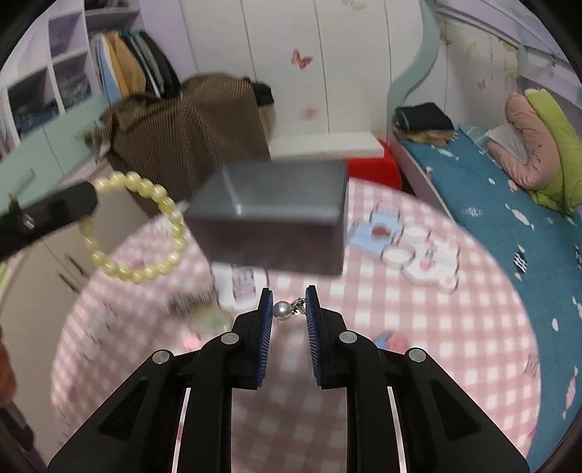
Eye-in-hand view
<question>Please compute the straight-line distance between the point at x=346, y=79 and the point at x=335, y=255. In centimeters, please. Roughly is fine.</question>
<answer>131 cm</answer>
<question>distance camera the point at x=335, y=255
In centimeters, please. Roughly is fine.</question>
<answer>17 cm</answer>
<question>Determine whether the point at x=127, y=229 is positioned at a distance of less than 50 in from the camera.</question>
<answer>Yes</answer>
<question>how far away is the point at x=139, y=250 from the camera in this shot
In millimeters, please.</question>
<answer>275 mm</answer>
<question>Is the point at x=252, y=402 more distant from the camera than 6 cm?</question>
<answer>Yes</answer>
